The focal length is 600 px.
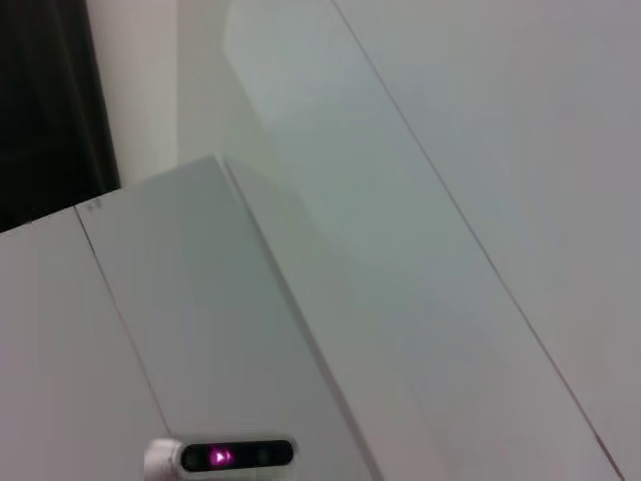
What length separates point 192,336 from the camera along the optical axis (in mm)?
1371

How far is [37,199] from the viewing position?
12.799 feet

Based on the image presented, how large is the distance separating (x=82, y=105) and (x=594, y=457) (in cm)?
274.2

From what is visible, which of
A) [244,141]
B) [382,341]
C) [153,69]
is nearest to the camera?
[382,341]

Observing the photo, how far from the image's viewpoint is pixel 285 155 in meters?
1.060

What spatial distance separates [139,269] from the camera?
55.51 inches

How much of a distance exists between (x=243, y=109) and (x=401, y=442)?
697mm

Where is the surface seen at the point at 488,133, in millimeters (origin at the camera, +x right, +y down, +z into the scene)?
(155, -105, 586)

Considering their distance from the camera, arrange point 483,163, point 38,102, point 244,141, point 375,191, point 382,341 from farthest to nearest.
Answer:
point 38,102
point 244,141
point 382,341
point 375,191
point 483,163

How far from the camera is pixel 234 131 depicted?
1289mm

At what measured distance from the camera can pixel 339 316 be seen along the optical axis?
1.154m

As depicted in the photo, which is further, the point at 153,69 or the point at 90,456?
the point at 153,69

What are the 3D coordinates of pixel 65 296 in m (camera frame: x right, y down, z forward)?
(-0.589, 0.120, 1.377)

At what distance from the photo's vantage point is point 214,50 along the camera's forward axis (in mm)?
1209

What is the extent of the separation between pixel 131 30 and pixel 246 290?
0.948 metres

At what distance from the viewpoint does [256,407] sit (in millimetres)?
1333

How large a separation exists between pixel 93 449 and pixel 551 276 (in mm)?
1067

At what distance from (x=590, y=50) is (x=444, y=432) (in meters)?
0.643

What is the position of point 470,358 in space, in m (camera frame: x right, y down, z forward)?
(0.183, 0.147, 0.777)

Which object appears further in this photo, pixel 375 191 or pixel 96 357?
pixel 96 357

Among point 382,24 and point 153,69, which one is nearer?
point 382,24

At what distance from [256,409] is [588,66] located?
1061 mm

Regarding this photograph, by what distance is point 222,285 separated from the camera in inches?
55.54
